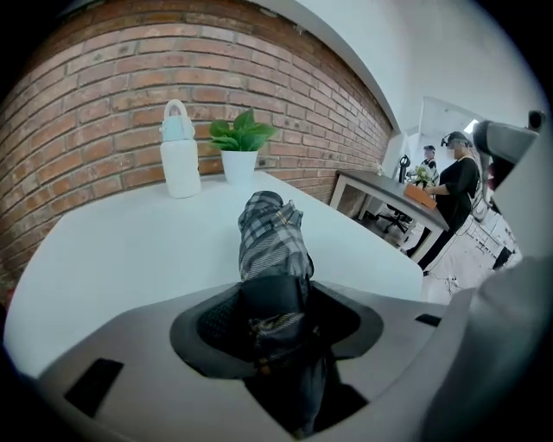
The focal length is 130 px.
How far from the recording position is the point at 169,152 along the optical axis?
0.218 m

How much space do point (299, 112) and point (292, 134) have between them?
111 millimetres

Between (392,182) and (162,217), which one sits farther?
(392,182)

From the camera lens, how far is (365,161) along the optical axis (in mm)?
1175

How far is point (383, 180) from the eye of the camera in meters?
0.969

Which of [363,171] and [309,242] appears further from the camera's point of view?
[363,171]

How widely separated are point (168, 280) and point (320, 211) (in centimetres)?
32.4

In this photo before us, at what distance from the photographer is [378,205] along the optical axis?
173.8 centimetres

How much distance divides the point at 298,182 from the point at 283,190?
1.305 ft

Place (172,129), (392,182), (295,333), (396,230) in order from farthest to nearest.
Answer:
(396,230), (392,182), (172,129), (295,333)

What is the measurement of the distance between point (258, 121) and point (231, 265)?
0.529m

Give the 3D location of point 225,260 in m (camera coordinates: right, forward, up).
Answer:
(-0.071, 0.170, -0.055)

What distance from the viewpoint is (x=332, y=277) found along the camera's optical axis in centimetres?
16.6

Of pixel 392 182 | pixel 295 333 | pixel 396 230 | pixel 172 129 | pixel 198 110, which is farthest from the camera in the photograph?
pixel 396 230

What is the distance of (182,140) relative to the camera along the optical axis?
224 millimetres

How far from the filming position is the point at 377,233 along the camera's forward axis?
156.4cm

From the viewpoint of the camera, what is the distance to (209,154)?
40.9cm

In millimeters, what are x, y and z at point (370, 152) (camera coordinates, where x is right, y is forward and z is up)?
(1004, 1143, 741)

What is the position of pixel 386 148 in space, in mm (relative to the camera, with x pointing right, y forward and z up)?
(1593, 1427, 1062)

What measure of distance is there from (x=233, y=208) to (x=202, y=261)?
0.468ft

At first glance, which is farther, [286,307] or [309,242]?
[309,242]

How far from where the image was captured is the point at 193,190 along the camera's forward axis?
0.974 ft

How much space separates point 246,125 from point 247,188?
182 millimetres
